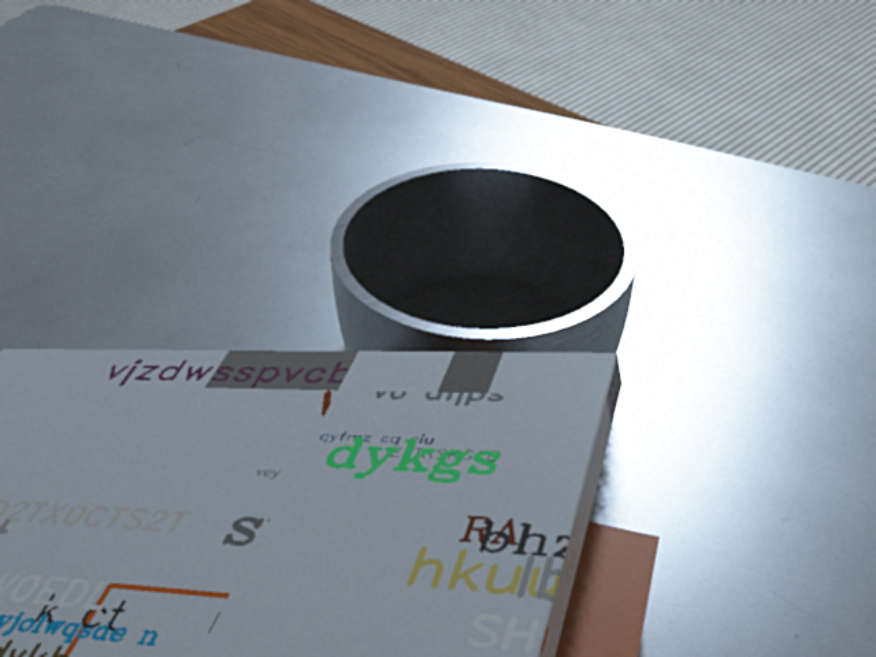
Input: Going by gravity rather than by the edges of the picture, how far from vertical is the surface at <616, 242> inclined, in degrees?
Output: 2°
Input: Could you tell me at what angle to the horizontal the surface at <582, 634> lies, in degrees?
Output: 0°
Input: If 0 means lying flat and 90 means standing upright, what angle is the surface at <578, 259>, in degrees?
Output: 84°
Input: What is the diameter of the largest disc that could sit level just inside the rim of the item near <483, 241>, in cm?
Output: 9.4 cm
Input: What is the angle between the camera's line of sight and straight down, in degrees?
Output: 51°
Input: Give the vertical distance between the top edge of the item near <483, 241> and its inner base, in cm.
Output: 4.6 cm
